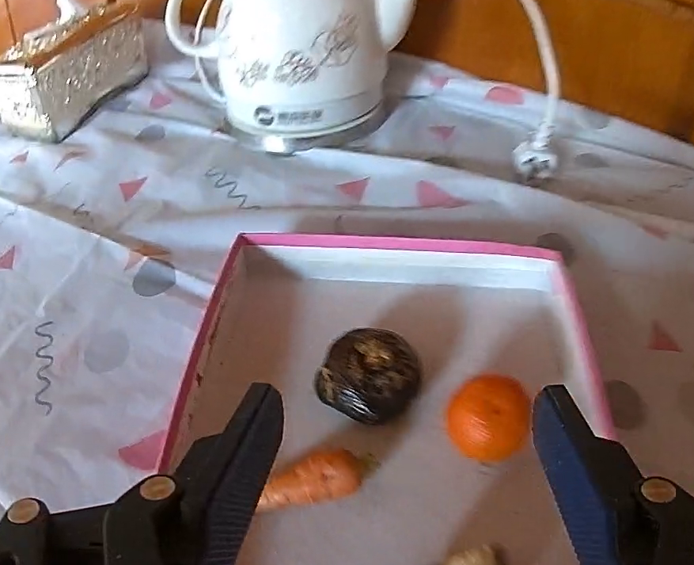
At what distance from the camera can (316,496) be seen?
0.184 meters

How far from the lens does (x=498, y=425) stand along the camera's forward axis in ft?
0.613

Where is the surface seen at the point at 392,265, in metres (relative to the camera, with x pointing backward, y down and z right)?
(-0.279, -0.010, 0.026)

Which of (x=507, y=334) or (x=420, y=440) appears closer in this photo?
(x=420, y=440)

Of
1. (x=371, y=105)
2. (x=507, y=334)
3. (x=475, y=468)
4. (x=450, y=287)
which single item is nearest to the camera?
(x=475, y=468)

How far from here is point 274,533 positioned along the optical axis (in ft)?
0.608

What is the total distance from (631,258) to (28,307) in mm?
417

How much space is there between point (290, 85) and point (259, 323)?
194mm

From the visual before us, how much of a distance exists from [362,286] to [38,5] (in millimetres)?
853

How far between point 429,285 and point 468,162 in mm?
147

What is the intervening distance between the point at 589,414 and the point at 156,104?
48.0 centimetres

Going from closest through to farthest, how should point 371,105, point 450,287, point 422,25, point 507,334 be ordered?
point 507,334 < point 450,287 < point 371,105 < point 422,25

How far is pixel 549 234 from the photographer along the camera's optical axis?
0.313 meters

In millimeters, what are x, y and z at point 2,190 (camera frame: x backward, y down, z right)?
(-380, -83, -338)

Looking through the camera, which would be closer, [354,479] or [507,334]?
[354,479]

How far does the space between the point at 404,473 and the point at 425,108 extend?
1.144ft

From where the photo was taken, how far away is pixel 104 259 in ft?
1.005

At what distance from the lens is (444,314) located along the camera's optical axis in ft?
0.878

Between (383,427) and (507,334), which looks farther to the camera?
(507,334)

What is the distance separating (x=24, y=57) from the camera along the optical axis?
38.1 centimetres

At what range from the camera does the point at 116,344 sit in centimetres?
26.0

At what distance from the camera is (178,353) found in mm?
256

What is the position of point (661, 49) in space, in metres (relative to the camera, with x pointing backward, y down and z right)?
(-0.340, -0.215, 0.283)
